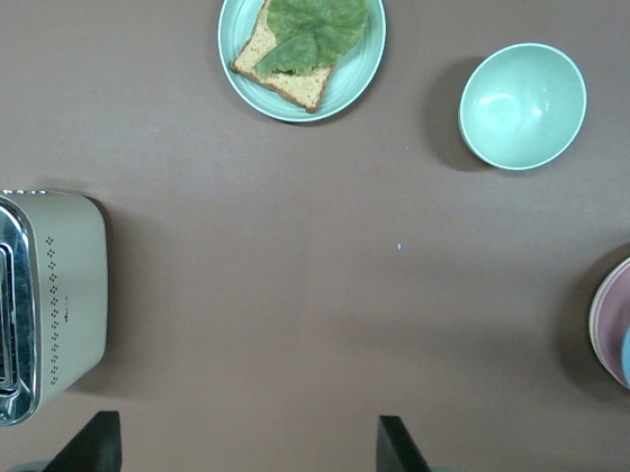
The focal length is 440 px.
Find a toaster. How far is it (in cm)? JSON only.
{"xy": [24, 252], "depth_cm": 43.0}
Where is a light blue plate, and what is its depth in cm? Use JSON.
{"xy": [352, 75], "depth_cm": 52.7}
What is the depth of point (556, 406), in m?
0.59
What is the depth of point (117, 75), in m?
0.56
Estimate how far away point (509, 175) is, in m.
0.54
